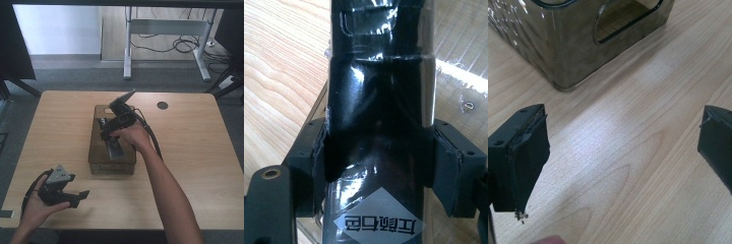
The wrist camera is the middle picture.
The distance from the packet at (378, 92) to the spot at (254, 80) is 10.4 inches.
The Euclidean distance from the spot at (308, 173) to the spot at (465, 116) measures 5.8 inches.
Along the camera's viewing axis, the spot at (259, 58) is 11.2 inches out.
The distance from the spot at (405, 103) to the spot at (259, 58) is 10.6 inches.
